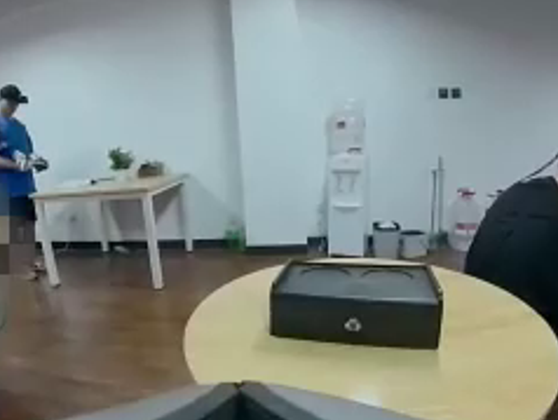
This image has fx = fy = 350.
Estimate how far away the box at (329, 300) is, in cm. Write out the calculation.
Physical span ≈ 24.2 cm
Edge pixels: (270, 297), (440, 308)
Apparent span = √((440 - 270)² + (308 - 297)²) = 170 px
Distance from the camera = focal length × physical span / apparent span = 350 × 24.2 / 170 = 49.8 cm
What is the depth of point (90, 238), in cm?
356.7
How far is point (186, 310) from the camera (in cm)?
221.1
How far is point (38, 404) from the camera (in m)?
1.340
